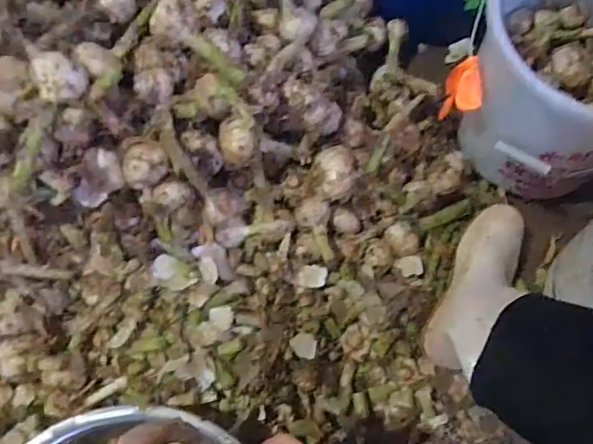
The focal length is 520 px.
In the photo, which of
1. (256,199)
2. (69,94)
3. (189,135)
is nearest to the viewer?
(69,94)

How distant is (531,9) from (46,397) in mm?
773

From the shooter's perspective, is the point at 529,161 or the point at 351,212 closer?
the point at 529,161

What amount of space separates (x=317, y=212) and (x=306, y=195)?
26mm

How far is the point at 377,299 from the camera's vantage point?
2.186 feet

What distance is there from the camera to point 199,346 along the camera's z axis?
59.5 cm

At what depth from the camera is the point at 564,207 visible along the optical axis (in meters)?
0.733

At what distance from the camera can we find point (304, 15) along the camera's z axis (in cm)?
69.2

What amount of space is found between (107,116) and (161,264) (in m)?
0.178

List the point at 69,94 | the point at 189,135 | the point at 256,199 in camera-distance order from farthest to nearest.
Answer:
the point at 256,199 > the point at 189,135 > the point at 69,94

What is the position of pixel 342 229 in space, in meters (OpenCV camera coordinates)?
(0.061, 0.013, 0.678)

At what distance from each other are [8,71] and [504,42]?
0.515 meters

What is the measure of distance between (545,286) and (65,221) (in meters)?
0.621

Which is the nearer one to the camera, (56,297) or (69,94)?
(69,94)

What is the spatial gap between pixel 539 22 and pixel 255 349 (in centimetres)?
56.5

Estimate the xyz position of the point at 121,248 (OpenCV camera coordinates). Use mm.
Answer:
(-208, 35, 637)

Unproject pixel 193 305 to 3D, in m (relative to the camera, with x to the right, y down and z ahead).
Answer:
(-0.124, 0.104, 0.633)

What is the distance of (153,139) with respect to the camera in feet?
1.944

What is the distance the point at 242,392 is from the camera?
23.25 inches

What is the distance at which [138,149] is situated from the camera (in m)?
0.586

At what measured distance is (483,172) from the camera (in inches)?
29.09

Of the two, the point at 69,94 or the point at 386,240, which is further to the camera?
the point at 386,240

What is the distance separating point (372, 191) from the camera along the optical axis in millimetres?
672
